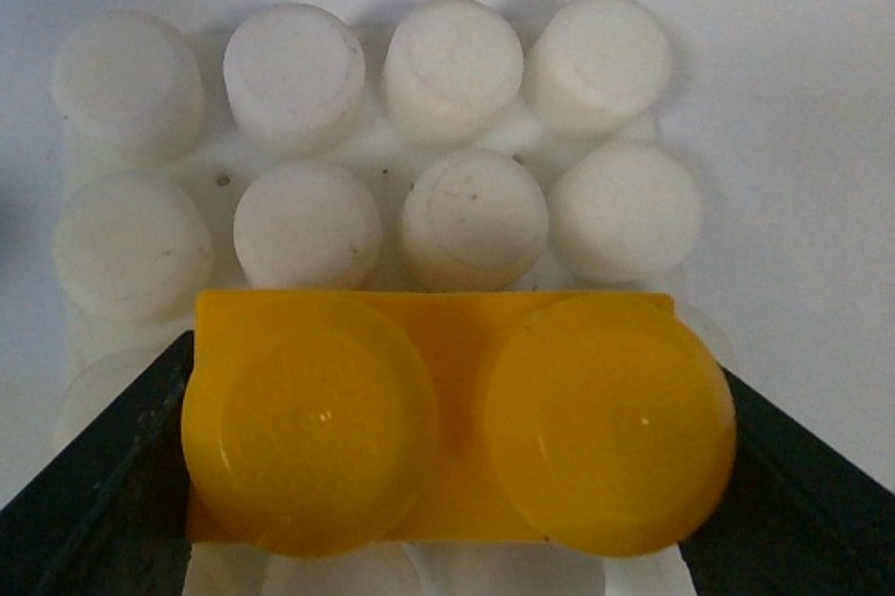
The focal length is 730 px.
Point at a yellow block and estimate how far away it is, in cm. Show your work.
Pixel: (352, 419)
Opposite edges: (183, 423), (734, 423)
Apparent size = 734 - 183 = 551 px
Real size ≈ 5.5 cm
Depth = focal length · real size / apparent size = 730 · 5.5 / 551 = 7.3 cm
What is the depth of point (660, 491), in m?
0.07
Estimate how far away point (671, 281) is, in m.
0.15
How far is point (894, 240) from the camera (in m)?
0.18
